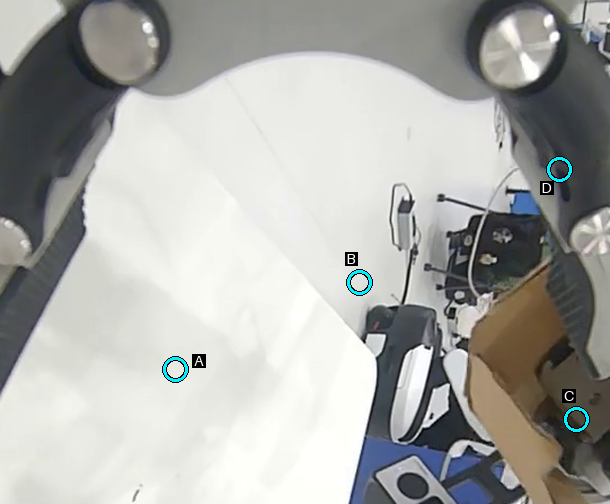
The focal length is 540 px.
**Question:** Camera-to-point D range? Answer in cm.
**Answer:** approx. 8.0 cm

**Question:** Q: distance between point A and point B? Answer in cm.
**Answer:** approx. 252.4 cm

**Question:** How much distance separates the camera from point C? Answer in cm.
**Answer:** approx. 19.6 cm

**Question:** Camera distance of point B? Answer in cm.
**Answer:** approx. 284.7 cm

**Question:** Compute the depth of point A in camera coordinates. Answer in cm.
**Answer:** approx. 34.4 cm

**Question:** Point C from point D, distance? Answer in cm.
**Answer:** approx. 15.2 cm

